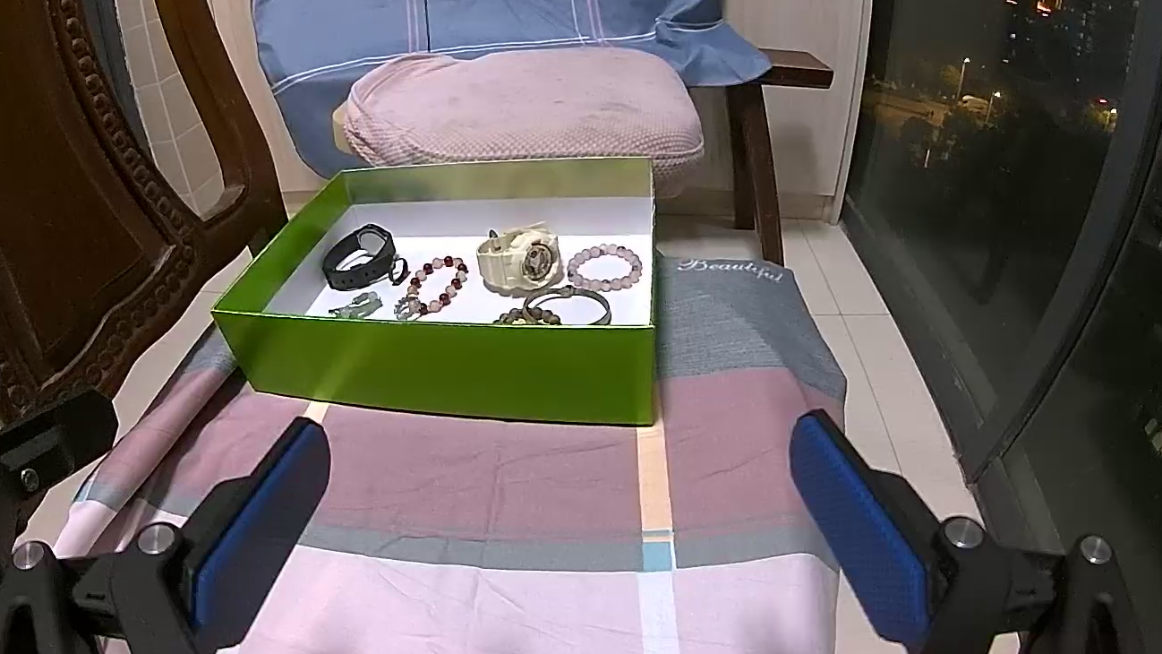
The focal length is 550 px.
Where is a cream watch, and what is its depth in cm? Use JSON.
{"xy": [519, 260], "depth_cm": 39.1}
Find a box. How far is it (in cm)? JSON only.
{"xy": [449, 361], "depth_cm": 28.8}
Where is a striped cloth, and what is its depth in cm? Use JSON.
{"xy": [509, 632], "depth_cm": 20.4}
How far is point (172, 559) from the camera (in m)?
0.057
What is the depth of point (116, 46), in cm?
89.9
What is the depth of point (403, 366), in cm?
29.6
